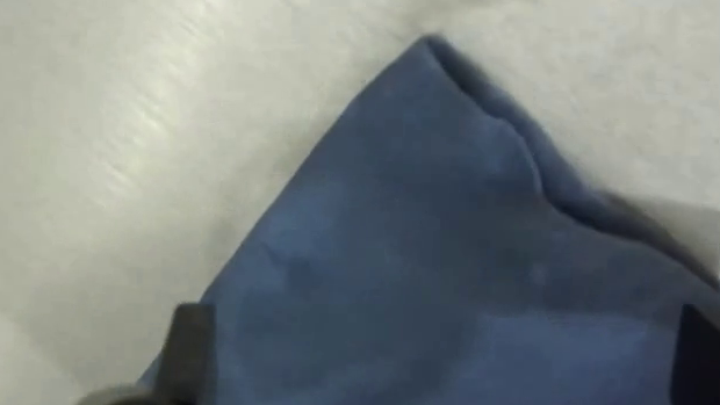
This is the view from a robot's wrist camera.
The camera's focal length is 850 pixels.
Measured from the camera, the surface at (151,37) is 9 inches away.
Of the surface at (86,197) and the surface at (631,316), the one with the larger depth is the surface at (86,197).
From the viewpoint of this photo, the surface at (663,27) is 7 inches away.
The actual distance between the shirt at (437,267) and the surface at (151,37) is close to 4 inches.
